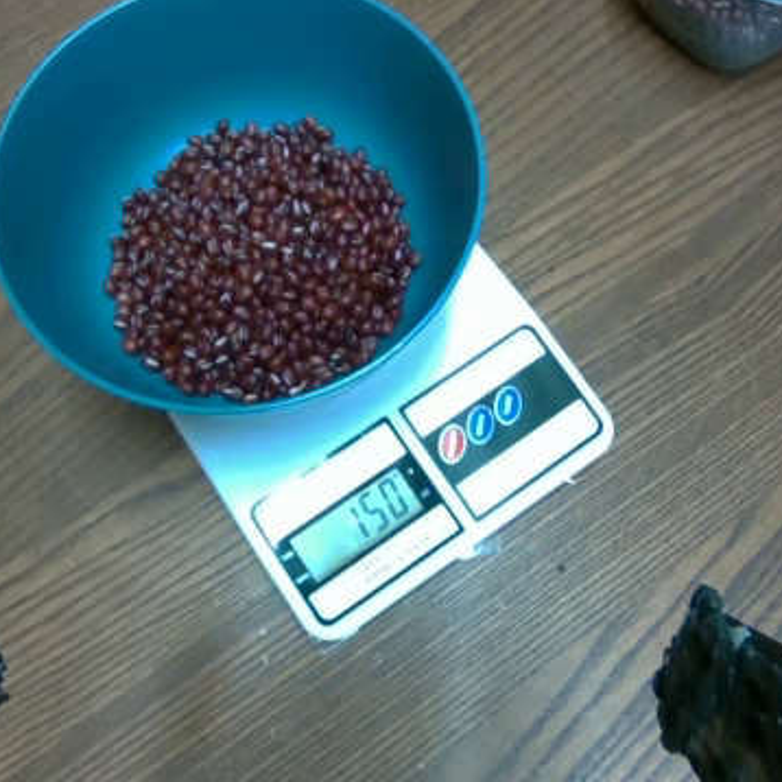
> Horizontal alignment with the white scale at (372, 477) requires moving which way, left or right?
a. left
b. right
b
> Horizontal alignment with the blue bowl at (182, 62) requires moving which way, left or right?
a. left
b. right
a
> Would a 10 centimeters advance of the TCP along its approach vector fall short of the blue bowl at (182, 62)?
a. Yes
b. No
a
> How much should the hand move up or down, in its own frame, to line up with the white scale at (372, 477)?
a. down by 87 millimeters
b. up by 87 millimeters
a
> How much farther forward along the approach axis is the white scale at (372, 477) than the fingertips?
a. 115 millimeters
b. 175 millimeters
b
